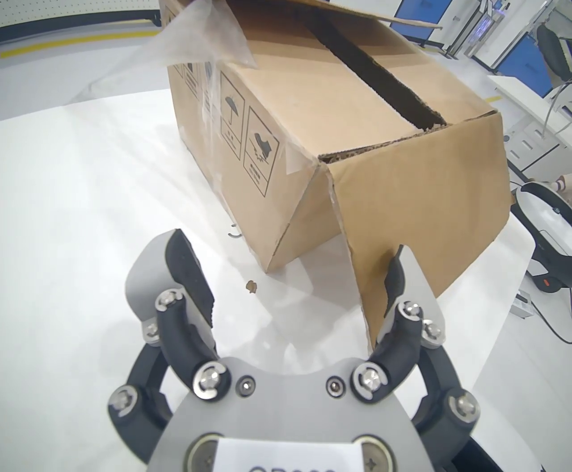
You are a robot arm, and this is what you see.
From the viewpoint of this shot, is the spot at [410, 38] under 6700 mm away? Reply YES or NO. YES
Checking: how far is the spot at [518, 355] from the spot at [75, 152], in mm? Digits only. 1762
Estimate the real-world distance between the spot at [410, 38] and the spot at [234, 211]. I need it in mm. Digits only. 4986
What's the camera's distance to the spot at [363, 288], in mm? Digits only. 120
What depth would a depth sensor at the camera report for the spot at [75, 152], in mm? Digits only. 243
